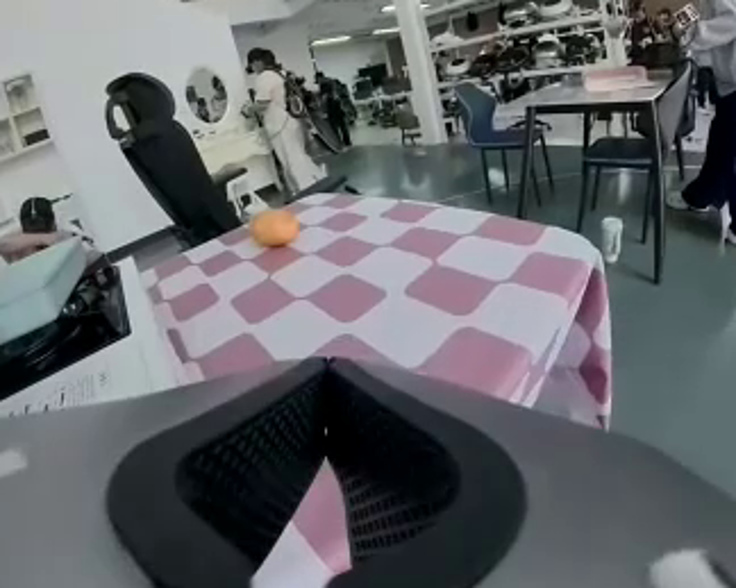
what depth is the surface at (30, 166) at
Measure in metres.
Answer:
Looks like 2.044 metres.
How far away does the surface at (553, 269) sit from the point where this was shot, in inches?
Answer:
I'd say 13.5 inches.
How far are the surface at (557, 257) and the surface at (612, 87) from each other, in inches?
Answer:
Around 57.6 inches, point to point.
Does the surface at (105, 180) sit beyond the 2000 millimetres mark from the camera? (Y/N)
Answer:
Y
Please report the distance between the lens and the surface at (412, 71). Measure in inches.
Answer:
It's roughly 134.1 inches from the lens.
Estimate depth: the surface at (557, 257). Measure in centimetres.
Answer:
I'd estimate 35.4 centimetres.
